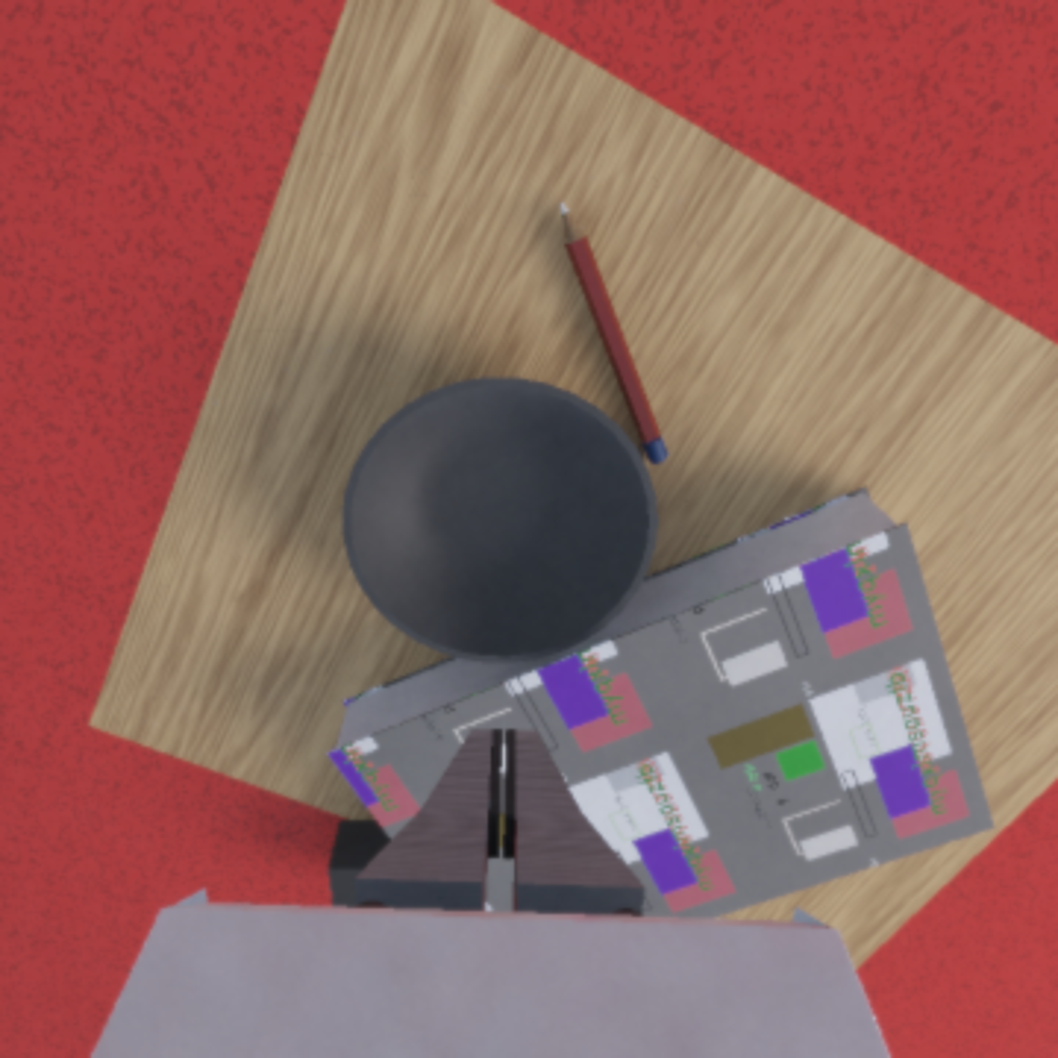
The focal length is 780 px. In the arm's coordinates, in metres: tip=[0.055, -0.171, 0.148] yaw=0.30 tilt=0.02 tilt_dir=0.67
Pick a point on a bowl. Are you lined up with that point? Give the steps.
Bowl: pixel (501, 518)
Spot straight below the gripper: (502, 490)
Error right in the image: about 0.000 m
Error up in the image: about -0.011 m
Image right, in the arm's axes = (cos(yaw), sin(yaw)) = (cos(0.30), sin(0.30)) = (0.955, 0.296)
Image up, in the arm's axes = (-sin(yaw), cos(yaw)) = (-0.296, 0.955)
Move = error right * image right + error up * image up = 0.000 * (0.955, 0.296) + (-0.011) * (-0.296, 0.955) = (0.003, -0.011) m
New position = tip + move = (0.055, -0.171) + (0.003, -0.011) = (0.058, -0.182) m
Length of the move = sqrt(0.003^2 + (-0.011)^2) = 0.011 m
Lined up (within 0.02 m)? 0.011 < 0.02, so yes
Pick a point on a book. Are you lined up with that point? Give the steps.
Book: pixel (718, 721)
Spot straight below the gripper: (502, 490)
Error right in the image: about 0.085 m
Error up in the image: about -0.082 m
Image right, in the arm's axes = (cos(yaw), sin(yaw)) = (cos(0.30), sin(0.30)) = (0.955, 0.296)
Image up, in the arm's axes = (-sin(yaw), cos(yaw)) = (-0.296, 0.955)
Move = error right * image right + error up * image up = 0.085 * (0.955, 0.296) + (-0.082) * (-0.296, 0.955) = (0.105, -0.053) m
New position = tip + move = (0.055, -0.171) + (0.105, -0.053) = (0.160, -0.224) m
Length of the move = sqrt(0.105^2 + (-0.053)^2) = 0.118 m
Lined up (within 0.02 m)? 0.118 >= 0.02, so no
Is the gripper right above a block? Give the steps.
Block: pixel (354, 856)
Spot straight below the gripper: (502, 490)
Error right in the image: about -0.061 m
Error up in the image: about -0.168 m
Image right, in the arm's axes = (cos(yaw), sin(yaw)) = (cos(0.30), sin(0.30)) = (0.955, 0.296)
Image up, in the arm's axes = (-sin(yaw), cos(yaw)) = (-0.296, 0.955)
Move = error right * image right + error up * image up = -0.061 * (0.955, 0.296) + (-0.168) * (-0.296, 0.955) = (-0.009, -0.178) m
New position = tip + move = (0.055, -0.171) + (-0.009, -0.178) = (0.046, -0.349) m
Length of the move = sqrt((-0.009)^2 + (-0.178)^2) = 0.178 m
Lined up (within 0.02 m)? 0.178 >= 0.02, so no
